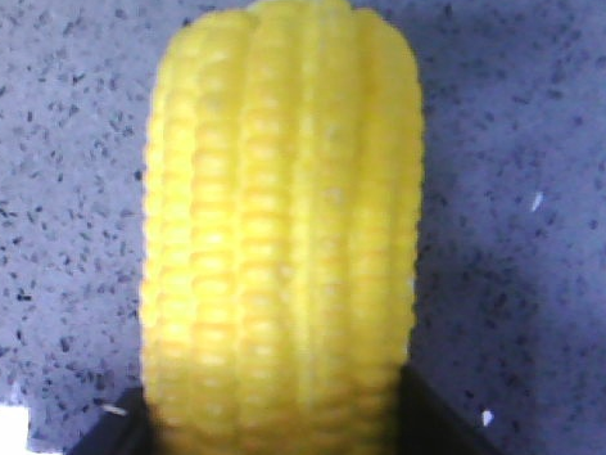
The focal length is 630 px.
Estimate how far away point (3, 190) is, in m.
0.138
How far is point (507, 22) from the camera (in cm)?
14.4
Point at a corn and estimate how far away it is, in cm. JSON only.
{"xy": [284, 151], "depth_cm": 9.5}
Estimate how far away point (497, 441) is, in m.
0.144
